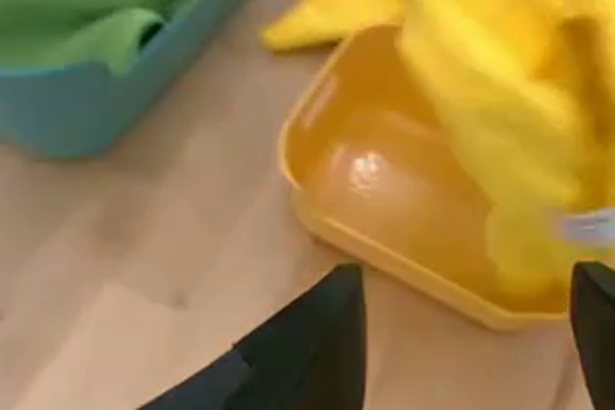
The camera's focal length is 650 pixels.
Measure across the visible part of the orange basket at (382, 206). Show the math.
Actual span: about 18.7 cm
Edges: (315, 78), (486, 326)
Span in the image = sqrt((486 - 315)^2 + (326 - 78)^2) = 301 px
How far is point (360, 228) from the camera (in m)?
0.441
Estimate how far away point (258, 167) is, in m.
0.452
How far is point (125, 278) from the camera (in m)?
0.396
